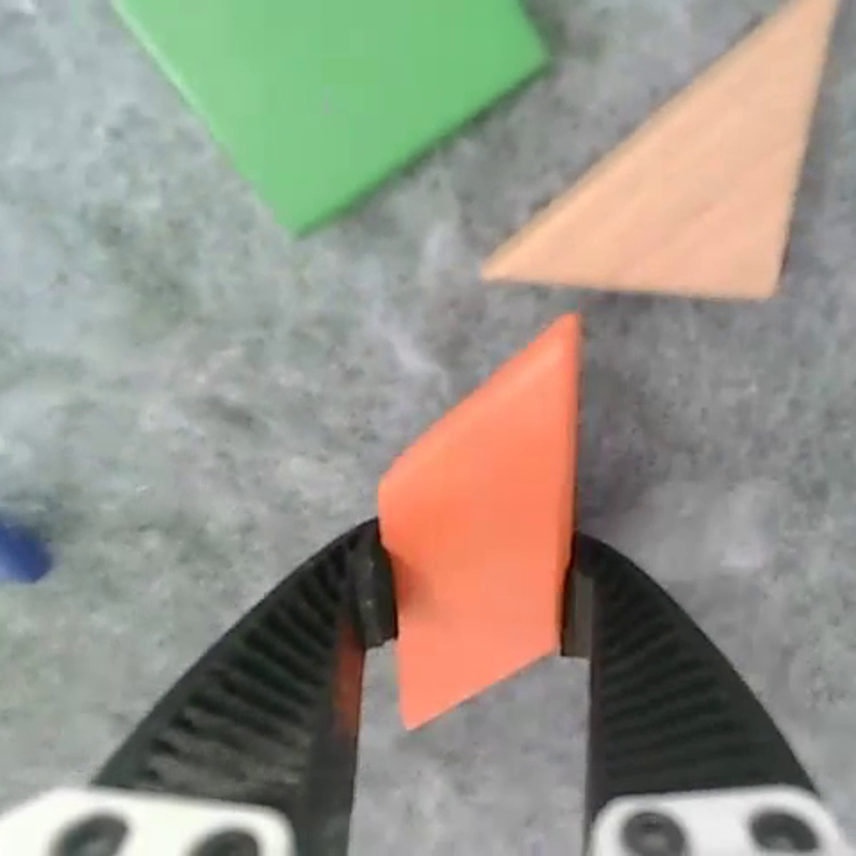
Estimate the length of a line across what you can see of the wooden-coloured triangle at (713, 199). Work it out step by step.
Physical span ≈ 2.7 cm
Endpoints: (646, 122), (780, 277)
Span in pixels = √((780 - 646)² + (277 - 122)²) = 205 px
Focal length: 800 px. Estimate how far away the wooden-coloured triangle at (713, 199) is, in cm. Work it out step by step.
Distance = focal length × physical span / span in pixels = 800 × 2.7 / 205 = 10.5 cm
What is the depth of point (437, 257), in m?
0.113
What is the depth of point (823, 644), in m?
0.139
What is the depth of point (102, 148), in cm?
10.8
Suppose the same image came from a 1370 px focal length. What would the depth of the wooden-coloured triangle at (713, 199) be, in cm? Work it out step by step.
Distance = focal length × physical span / span in pixels = 1370 × 2.7 / 205 = 18.0 cm
